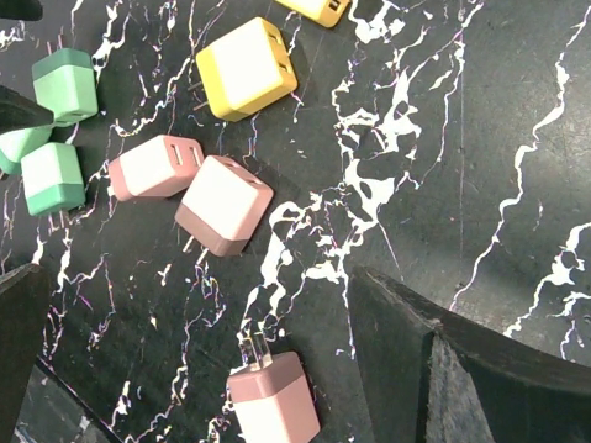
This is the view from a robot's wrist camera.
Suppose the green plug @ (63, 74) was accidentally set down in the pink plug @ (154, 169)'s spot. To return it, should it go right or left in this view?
left
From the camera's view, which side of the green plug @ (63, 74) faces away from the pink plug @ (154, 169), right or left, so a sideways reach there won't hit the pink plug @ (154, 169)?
left
